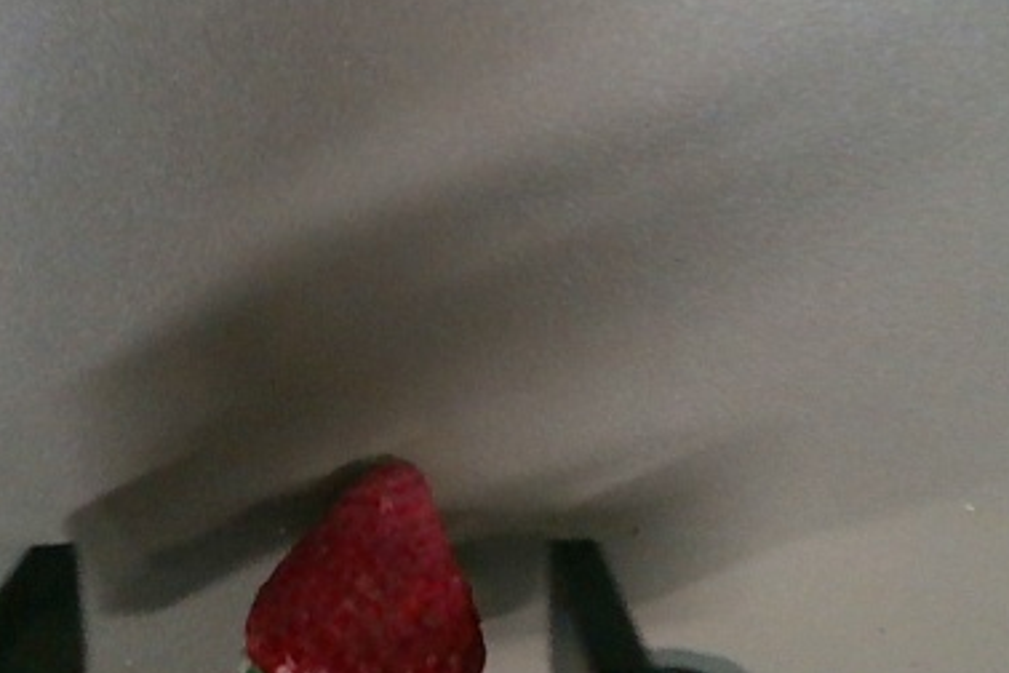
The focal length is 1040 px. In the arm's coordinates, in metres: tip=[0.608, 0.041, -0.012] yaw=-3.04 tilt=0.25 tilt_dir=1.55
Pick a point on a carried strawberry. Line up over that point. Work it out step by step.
Carried strawberry: at (361, 626)
Where the gripper would land: (314, 577)
Error right in the picture ≈ 0.008 m
Error up in the picture ≈ 0.013 m (as if seen from straight overhead; perspective puts the point's pixel below the landing spot)
Picture right, in the arm's axes = (cos(yaw), sin(yaw)) = (cos(-3.04), sin(-3.04)) = (-0.995, -0.101)
Picture up, in the arm's axes = (-sin(yaw), cos(yaw)) = (0.101, -0.995)
Move = error right × picture right + error up × picture up = 0.008 × (-0.995, -0.101) + 0.013 × (0.101, -0.995) = (-0.007, -0.014) m
New position = tip + move = (0.608, 0.041) + (-0.007, -0.014) = (0.601, 0.027) m
Length of the move = √((-0.007)² + (-0.014)²) = 0.016 m
Lined up to begin with (within 0.02 m)? 0.016 < 0.02, so yes
